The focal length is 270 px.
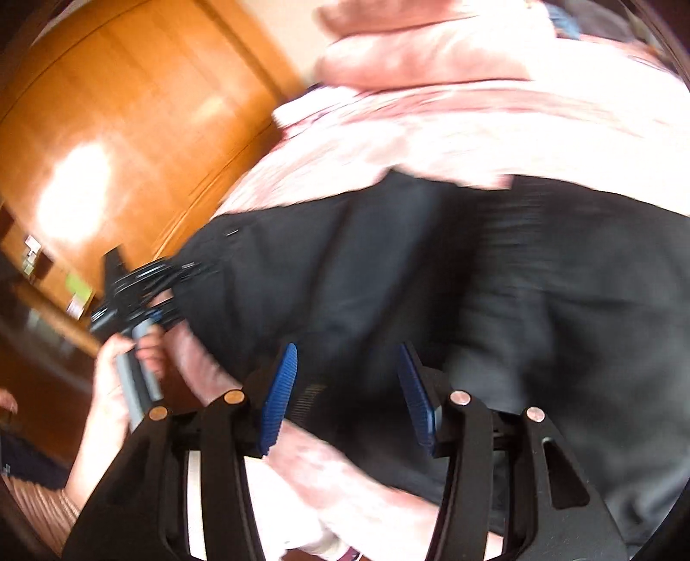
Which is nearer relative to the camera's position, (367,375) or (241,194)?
(367,375)

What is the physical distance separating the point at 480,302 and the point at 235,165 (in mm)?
1915

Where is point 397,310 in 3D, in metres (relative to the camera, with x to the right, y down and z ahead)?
(0.035, 0.019, 0.179)

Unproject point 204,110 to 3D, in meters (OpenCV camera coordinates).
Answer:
(-0.969, -1.177, 1.324)

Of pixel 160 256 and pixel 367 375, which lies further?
pixel 160 256

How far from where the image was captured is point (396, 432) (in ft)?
0.421

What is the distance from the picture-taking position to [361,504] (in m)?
0.134

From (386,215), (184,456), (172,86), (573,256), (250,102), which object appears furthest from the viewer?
(250,102)

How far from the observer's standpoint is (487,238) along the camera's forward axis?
0.138m

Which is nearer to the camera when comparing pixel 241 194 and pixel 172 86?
pixel 241 194

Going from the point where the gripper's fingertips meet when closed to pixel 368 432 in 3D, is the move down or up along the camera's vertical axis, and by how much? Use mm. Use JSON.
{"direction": "down", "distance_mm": 52}

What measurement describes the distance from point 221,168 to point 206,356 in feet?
5.464

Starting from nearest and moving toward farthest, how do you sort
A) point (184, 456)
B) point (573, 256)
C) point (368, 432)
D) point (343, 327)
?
point (184, 456) → point (573, 256) → point (368, 432) → point (343, 327)

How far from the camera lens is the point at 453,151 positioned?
0.969 ft

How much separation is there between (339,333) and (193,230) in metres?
1.654

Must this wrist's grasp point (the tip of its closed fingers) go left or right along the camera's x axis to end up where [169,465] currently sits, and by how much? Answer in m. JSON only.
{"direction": "left", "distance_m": 0.048}

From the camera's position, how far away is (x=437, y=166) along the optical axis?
0.962ft

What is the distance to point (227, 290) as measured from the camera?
0.286 meters

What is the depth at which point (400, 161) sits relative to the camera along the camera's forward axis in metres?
0.340

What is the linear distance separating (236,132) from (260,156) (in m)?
0.269

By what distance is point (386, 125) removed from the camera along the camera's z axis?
438 mm

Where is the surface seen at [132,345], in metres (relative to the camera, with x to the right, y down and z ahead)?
(-0.228, 0.067, 0.207)

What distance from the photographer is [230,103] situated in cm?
144.8

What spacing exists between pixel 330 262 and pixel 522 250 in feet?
0.505

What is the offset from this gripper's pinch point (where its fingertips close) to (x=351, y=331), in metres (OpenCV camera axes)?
(0.003, -0.001, 0.064)

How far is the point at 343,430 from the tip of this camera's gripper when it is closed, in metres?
0.062

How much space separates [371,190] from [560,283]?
187mm
